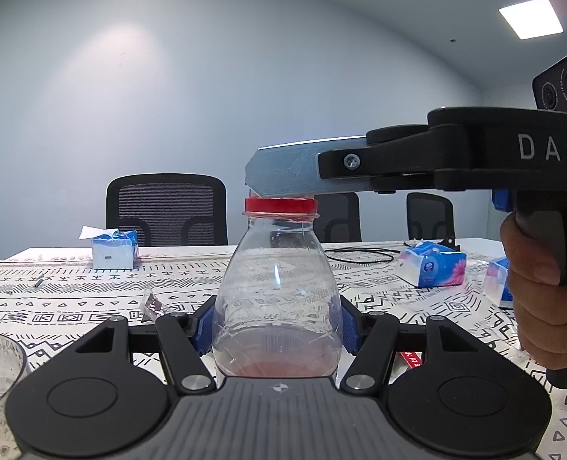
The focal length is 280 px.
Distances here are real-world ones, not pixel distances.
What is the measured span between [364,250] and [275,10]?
1.942 m

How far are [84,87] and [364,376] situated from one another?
1938 millimetres

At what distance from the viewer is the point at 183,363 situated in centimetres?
6.8

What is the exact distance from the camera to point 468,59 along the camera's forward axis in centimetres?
240.7

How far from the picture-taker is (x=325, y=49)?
1.851 m

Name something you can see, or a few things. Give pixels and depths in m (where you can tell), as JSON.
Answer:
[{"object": "clear bottle", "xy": [277, 301]}, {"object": "table", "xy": [70, 293], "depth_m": 0.374}]

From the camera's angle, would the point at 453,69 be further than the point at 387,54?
Yes

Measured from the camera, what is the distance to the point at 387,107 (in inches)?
82.63

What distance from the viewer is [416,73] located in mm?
2268

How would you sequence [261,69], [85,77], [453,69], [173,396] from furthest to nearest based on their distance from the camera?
1. [453,69]
2. [261,69]
3. [85,77]
4. [173,396]

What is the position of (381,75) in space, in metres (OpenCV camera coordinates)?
(0.853, -1.352, 2.068)

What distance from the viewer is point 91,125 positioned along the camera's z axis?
1.292m

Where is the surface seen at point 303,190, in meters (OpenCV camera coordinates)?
(0.007, -0.014, 0.099)

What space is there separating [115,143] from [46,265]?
113.1 centimetres

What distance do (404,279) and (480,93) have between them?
12.936 ft

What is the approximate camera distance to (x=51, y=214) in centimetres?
122.5

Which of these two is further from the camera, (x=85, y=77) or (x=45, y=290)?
(x=85, y=77)

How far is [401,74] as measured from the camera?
7.132 feet
